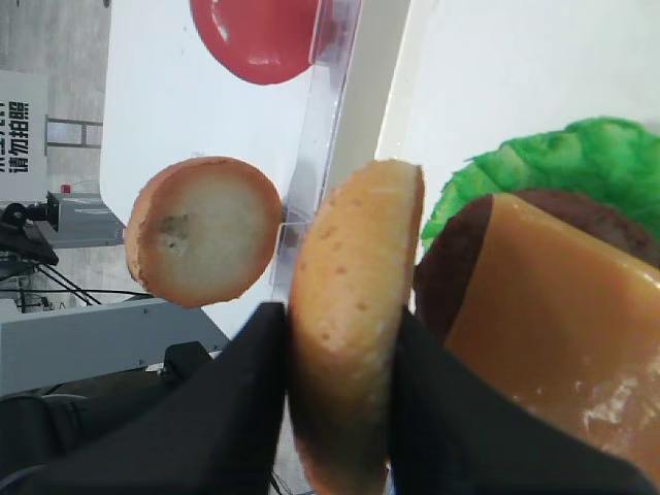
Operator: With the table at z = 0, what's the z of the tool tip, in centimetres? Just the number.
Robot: 12.3
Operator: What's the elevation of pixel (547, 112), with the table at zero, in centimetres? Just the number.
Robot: 0.0
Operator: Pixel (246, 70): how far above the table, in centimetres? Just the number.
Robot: 5.5
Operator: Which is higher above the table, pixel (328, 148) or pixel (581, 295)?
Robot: pixel (581, 295)
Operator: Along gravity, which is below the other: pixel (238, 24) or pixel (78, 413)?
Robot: pixel (238, 24)
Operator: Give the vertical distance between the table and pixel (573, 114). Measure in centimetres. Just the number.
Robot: 0.0
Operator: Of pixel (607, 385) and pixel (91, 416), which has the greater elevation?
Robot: pixel (91, 416)
